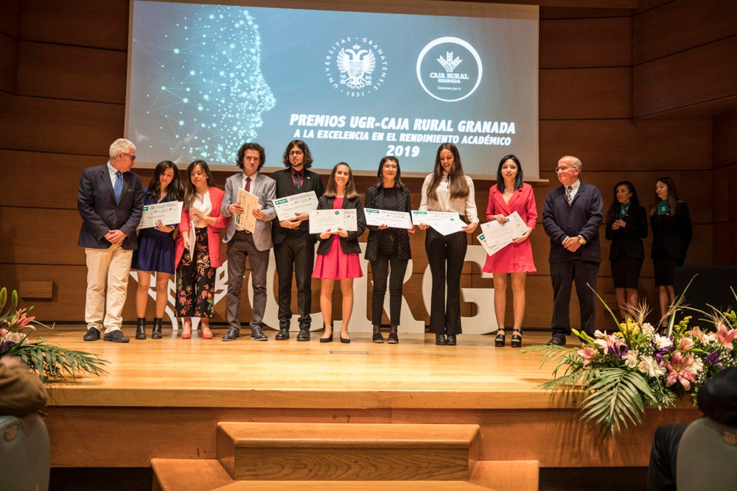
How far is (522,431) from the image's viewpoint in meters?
2.64

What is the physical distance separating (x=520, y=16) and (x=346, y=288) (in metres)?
3.21

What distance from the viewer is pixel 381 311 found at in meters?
4.71

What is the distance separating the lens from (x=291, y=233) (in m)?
4.67

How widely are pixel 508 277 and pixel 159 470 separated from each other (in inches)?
170

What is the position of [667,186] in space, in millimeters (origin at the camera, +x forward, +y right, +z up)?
(5664, 2720, 537)

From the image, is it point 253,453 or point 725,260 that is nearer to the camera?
point 253,453

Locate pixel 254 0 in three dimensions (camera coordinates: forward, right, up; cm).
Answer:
(573, -105, 226)

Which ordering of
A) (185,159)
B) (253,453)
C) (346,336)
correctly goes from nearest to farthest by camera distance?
(253,453) < (346,336) < (185,159)

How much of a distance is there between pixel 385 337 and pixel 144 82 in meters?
3.13

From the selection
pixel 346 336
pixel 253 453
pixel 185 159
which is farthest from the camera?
pixel 185 159

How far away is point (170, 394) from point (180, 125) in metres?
3.60

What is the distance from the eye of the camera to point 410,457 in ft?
7.80

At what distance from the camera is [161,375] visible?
2834 mm

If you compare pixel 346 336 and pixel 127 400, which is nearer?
pixel 127 400

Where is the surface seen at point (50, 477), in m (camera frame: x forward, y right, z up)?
(2.54, -1.30, -0.95)

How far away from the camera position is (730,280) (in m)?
4.15

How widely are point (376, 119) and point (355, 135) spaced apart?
0.79 feet

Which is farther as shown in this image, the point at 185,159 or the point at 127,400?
the point at 185,159

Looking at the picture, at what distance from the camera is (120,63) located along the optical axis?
5805mm

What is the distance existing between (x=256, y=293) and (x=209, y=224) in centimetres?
62

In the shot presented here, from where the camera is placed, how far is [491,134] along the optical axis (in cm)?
581

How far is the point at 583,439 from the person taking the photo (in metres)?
2.65
